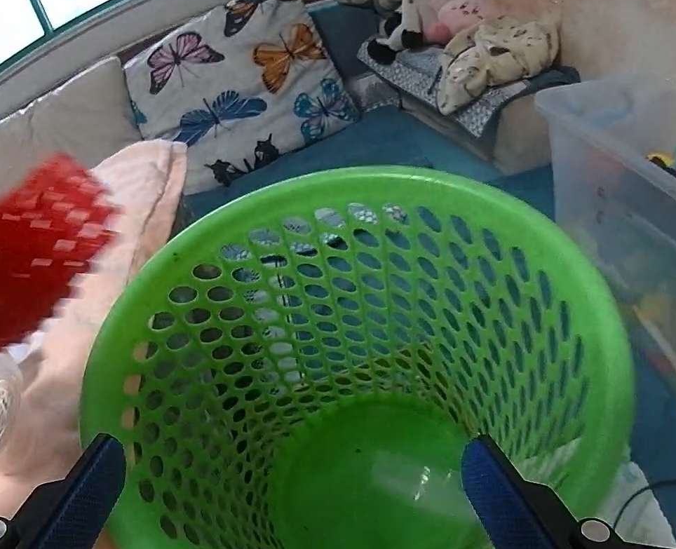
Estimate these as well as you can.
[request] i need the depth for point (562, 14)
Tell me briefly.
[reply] Somewhere near 68.0 centimeters.
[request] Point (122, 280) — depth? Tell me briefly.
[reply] Roughly 27.9 centimeters from the viewpoint.
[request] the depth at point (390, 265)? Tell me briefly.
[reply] Roughly 31.2 centimeters.
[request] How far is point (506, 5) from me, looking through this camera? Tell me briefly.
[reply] 83.2 centimeters from the camera.
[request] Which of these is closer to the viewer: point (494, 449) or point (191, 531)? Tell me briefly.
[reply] Looks like point (494, 449).
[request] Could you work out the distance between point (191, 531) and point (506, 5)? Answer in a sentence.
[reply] I'd say 112.3 centimeters.
